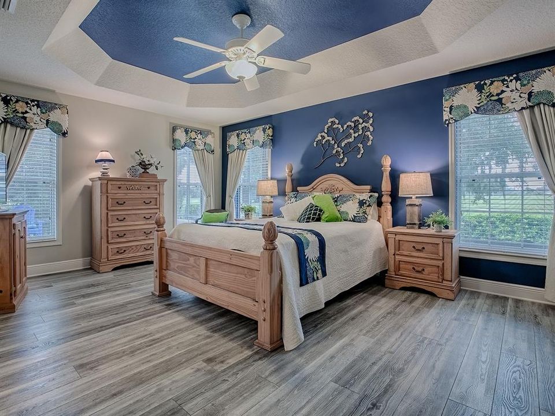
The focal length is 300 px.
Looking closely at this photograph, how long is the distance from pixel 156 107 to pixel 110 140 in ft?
2.97

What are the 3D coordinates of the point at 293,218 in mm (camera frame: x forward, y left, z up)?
(4184, -228, -140)

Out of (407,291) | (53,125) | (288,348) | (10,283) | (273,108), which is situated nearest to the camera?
(288,348)

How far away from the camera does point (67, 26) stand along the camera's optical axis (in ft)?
9.49

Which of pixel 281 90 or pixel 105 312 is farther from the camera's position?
pixel 281 90

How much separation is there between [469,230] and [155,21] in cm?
412

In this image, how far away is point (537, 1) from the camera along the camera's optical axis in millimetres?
2334

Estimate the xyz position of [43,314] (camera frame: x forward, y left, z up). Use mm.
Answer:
(2773, 2142, -977)

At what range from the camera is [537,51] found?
3.03 meters

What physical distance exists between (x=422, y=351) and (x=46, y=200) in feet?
16.2

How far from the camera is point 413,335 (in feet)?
7.81

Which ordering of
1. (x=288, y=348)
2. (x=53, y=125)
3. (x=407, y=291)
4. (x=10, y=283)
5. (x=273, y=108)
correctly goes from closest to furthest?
(x=288, y=348), (x=10, y=283), (x=407, y=291), (x=53, y=125), (x=273, y=108)

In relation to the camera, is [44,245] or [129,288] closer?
[129,288]

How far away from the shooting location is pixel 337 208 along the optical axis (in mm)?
4082

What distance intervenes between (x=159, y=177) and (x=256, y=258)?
12.5ft

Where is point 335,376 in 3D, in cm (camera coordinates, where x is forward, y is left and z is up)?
(185, -35, -103)

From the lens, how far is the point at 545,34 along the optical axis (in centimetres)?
276

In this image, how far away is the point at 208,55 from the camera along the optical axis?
12.2ft

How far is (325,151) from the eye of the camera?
477 centimetres

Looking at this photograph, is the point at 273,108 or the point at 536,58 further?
the point at 273,108

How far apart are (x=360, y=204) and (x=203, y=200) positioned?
3.35 m

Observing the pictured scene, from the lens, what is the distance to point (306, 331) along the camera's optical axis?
2.46 m

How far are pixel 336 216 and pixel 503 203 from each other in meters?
1.83
